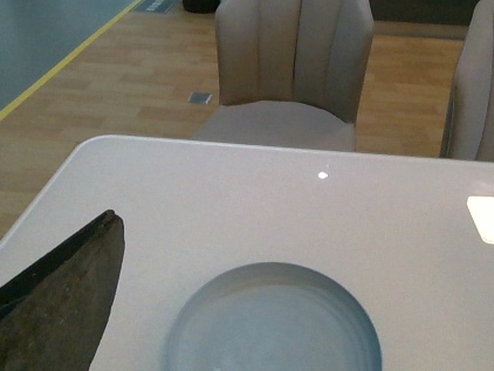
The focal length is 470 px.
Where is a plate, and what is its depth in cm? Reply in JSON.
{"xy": [273, 334], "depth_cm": 48.2}
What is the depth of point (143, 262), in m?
0.569
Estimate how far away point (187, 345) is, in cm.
46.6
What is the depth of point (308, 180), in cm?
73.6
